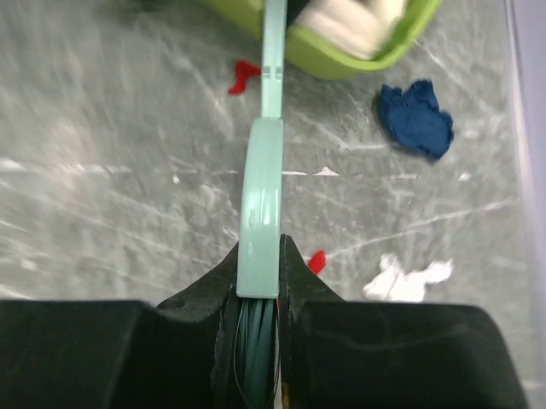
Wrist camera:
Question: distance from camera to the spot at pixel column 299, row 130? Tell me briefly.
Answer: 37.1 cm from the camera.

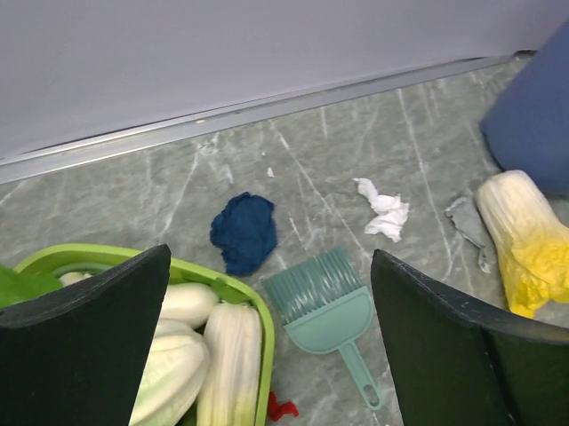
Question: distance from camera to the spot at pixel column 425, row 80? Tell me briefly.
Answer: 62.3 cm from the camera.

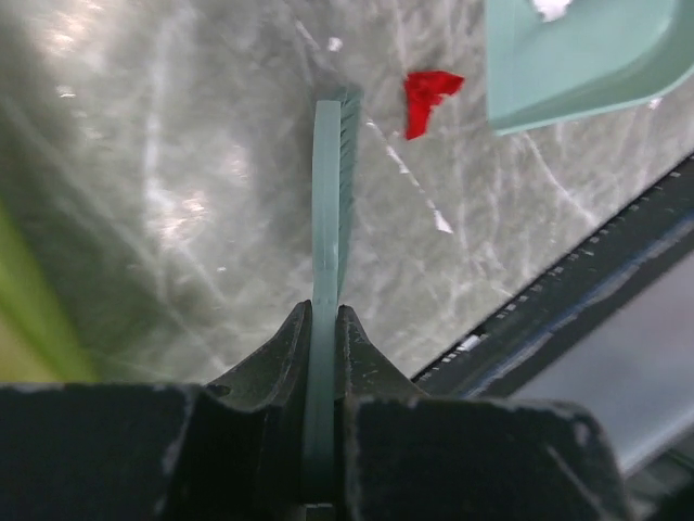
Question: distance from camera to the spot at pixel column 169, row 40? Tell me briefly.
Answer: 19.2 cm from the camera.

